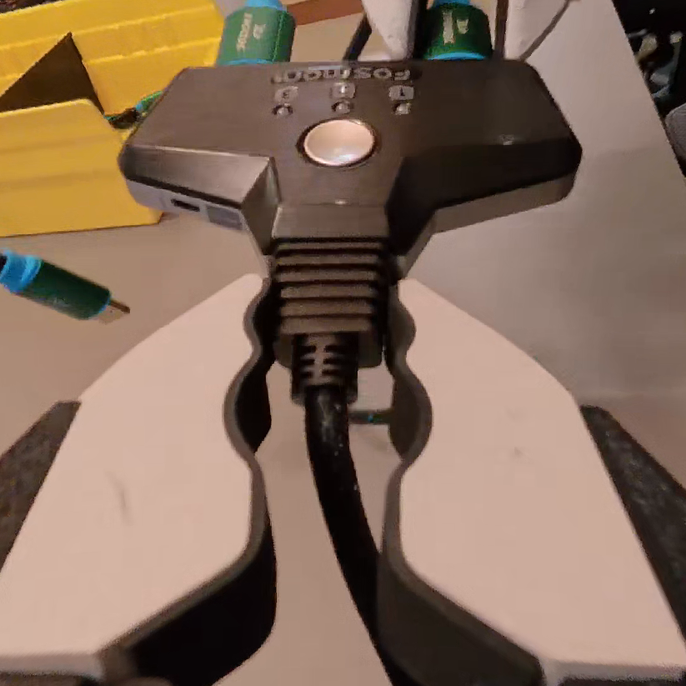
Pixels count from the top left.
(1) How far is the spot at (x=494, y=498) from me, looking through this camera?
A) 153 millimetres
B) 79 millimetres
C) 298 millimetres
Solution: B
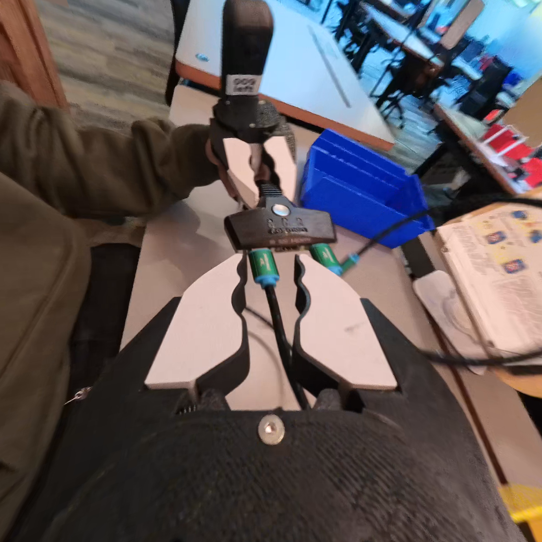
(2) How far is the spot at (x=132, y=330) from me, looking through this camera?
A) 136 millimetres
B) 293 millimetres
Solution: B
